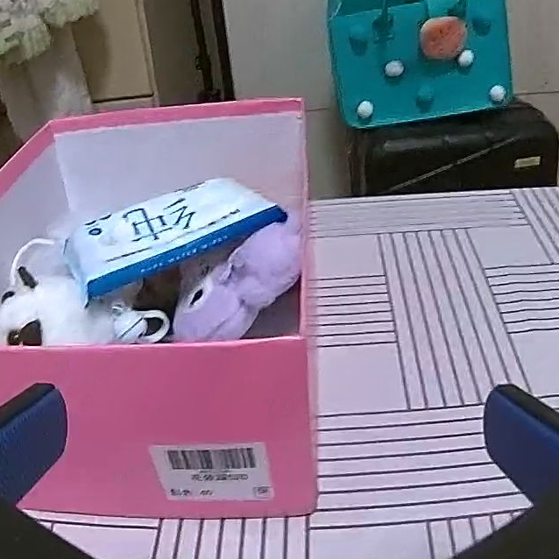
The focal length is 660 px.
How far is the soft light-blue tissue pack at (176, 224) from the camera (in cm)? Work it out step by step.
Real span ≈ 11.7 cm
Edge pixels: (70, 269), (255, 192)
Apparent span = sqrt((255 - 70)^2 + (269 - 192)^2) = 200 px
Depth = focal length * real span / apparent span = 660 * 11.7 / 200 = 38.6 cm
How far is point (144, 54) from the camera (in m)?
1.286
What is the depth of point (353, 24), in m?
0.969
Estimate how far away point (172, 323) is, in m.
0.399
